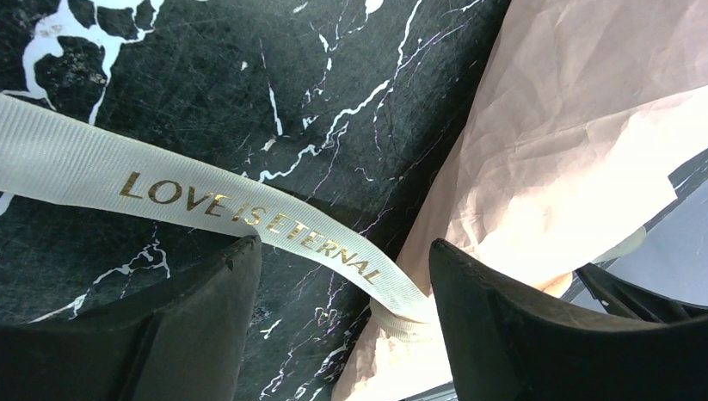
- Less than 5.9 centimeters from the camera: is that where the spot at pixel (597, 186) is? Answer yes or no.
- no
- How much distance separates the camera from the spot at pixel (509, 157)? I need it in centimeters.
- I'd say 14 centimeters.
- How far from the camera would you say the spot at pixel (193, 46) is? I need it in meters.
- Depth: 0.09 meters.
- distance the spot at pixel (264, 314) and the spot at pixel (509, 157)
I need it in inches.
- That's roughly 5 inches.
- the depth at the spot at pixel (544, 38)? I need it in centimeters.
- Depth: 12 centimeters.
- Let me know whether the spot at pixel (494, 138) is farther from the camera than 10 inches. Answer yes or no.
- no
